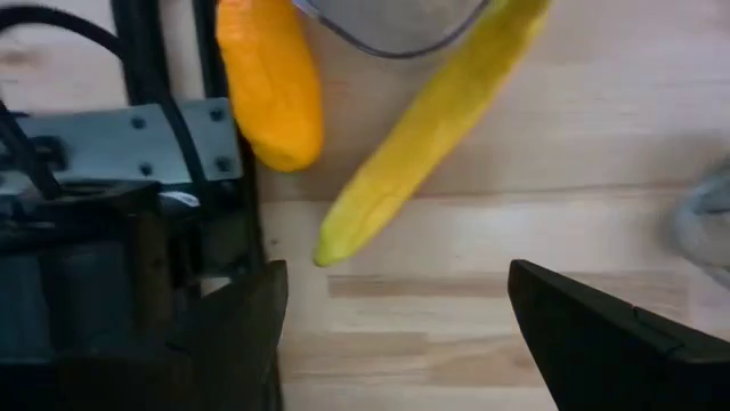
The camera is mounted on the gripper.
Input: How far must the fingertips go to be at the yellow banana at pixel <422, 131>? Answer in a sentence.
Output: The distance separating the yellow banana at pixel <422, 131> from the fingertips is 125 mm.
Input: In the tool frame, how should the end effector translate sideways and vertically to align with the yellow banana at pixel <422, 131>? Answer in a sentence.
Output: The alignment correction needed for the yellow banana at pixel <422, 131> in the gripper's own frame is 21 mm to the right and 24 mm up.
